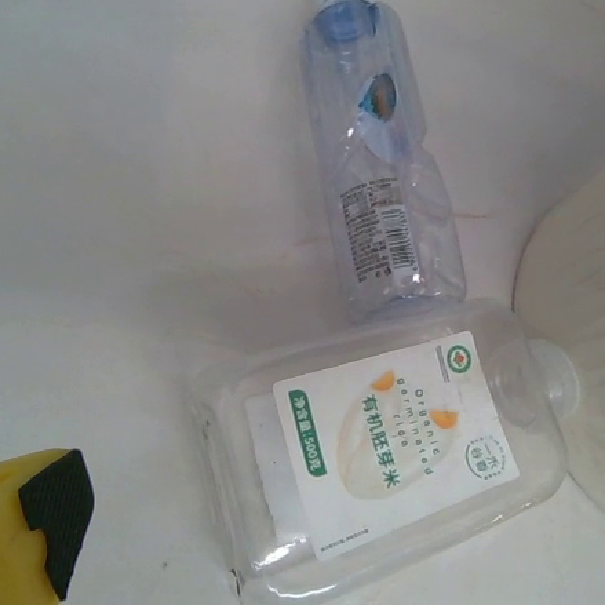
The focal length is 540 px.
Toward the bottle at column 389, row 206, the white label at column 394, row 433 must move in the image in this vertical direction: up.
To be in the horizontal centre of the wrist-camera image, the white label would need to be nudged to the left.
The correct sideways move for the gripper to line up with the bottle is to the right.
